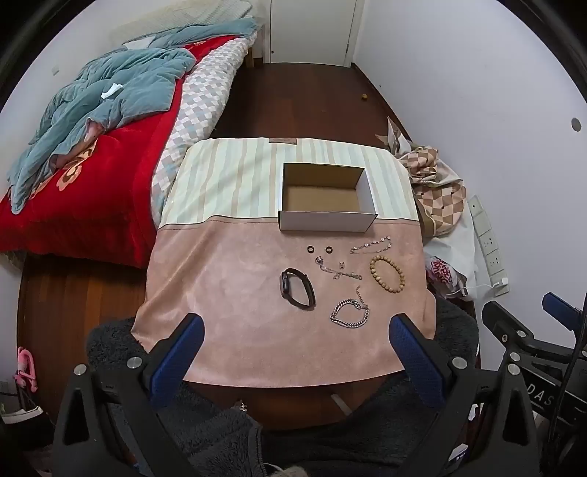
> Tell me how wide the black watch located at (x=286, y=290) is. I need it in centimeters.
The black watch located at (x=286, y=290): about 5.6 cm.
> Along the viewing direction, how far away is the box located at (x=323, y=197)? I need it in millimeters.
481 mm.
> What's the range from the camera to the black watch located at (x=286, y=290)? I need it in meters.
That's 0.393 m.
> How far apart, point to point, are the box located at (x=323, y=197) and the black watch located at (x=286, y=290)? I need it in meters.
Estimated: 0.219 m.
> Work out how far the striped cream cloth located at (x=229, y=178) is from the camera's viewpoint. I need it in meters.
0.485 m, roughly.
